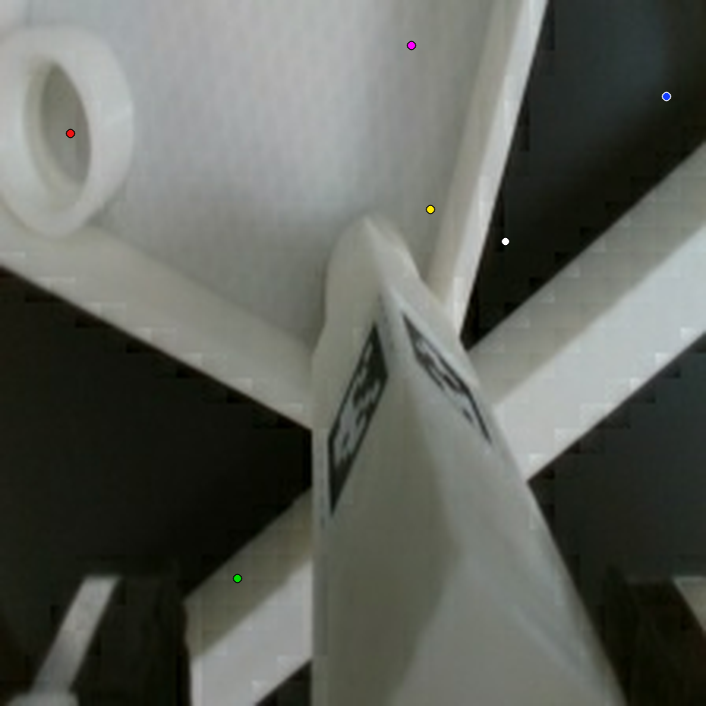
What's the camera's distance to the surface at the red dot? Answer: 165 millimetres
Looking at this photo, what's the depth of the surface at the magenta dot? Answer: 164 millimetres
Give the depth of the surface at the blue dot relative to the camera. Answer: 175 millimetres
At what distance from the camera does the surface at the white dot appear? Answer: 181 millimetres
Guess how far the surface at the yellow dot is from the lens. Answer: 176 millimetres
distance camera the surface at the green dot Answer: 185 millimetres
